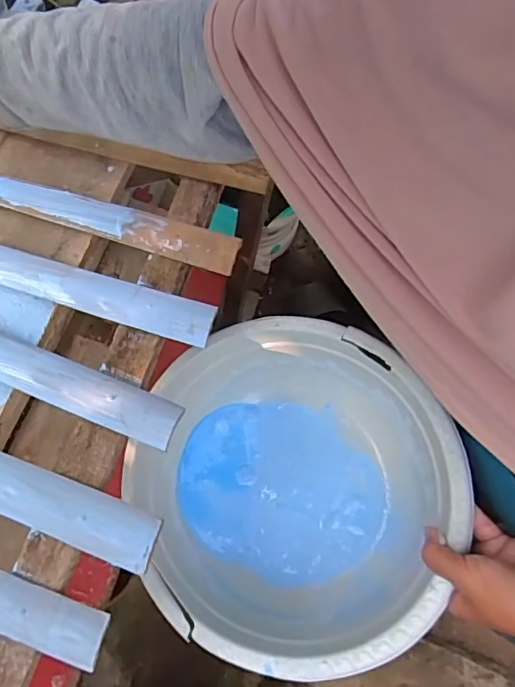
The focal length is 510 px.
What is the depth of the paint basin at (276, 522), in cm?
51.1
